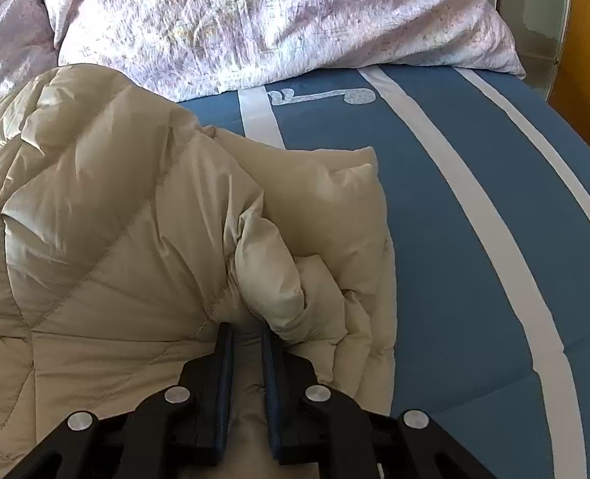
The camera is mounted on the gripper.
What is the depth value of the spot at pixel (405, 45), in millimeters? I'd estimate 278 millimeters.
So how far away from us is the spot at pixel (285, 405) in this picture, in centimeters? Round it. It's 7 centimeters away.
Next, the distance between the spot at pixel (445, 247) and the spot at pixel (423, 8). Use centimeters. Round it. approx 26 centimeters
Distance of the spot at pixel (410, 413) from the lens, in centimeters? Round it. I'd estimate 7 centimeters.
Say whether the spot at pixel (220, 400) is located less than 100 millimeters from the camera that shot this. Yes
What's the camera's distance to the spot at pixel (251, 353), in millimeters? Approximately 109 millimeters.
